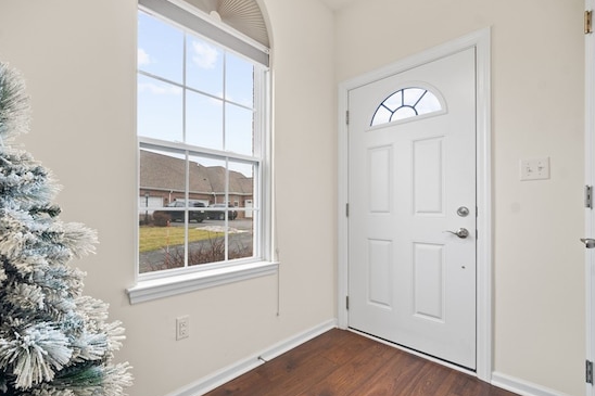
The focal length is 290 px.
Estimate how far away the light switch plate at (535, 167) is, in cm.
160.8
